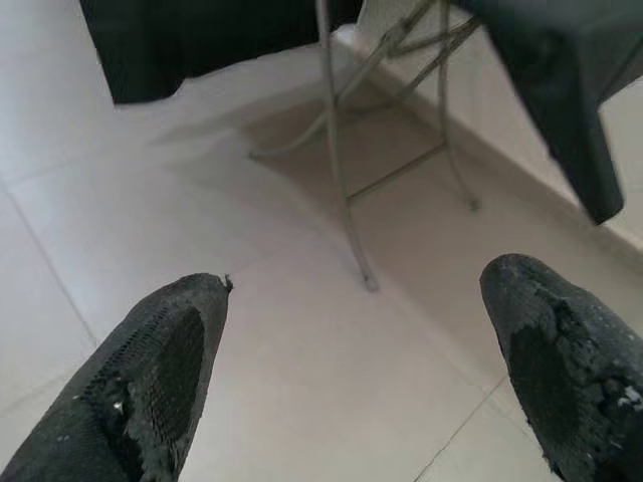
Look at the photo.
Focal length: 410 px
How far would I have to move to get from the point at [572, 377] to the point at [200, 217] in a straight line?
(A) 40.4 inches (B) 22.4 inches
A
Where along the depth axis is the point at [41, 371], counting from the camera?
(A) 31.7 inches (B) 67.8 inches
A
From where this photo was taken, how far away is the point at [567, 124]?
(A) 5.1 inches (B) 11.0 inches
B
